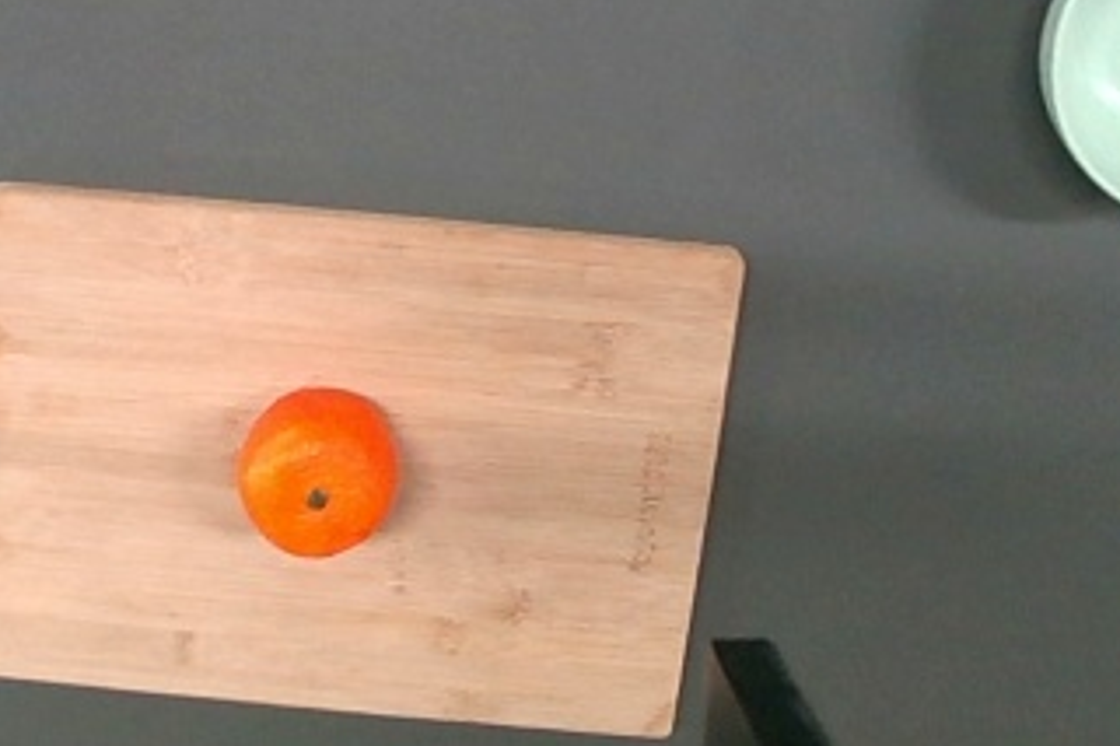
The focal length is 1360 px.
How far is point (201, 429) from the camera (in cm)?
61.0
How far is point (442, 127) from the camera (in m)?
0.588
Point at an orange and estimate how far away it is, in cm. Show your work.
Position in the image: (313, 467)
Opposite edges: (316, 387), (316, 555)
Apparent size = 555 - 387 = 168 px
True size ~ 7.2 cm
Depth = focal length * true size / apparent size = 1360 * 7.2 / 168 = 58.3 cm
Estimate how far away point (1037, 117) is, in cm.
58.1
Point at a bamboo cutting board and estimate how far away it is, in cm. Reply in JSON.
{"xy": [547, 369], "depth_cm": 59.8}
